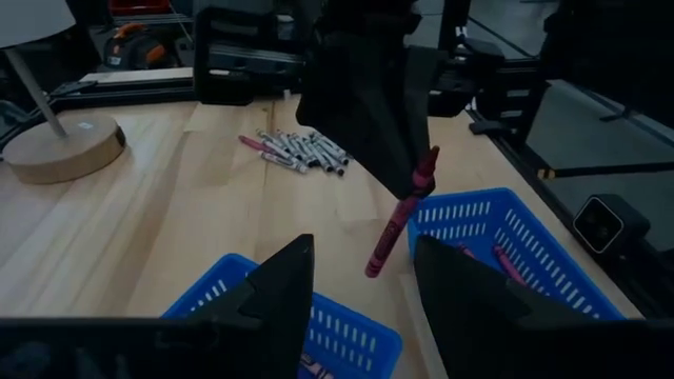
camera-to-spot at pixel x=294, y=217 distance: 389mm
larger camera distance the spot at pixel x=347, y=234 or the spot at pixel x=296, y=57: the spot at pixel x=347, y=234
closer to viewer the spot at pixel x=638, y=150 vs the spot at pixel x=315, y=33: the spot at pixel x=315, y=33
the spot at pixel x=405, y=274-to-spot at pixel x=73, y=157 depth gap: 116mm
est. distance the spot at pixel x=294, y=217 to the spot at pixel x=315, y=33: 250mm
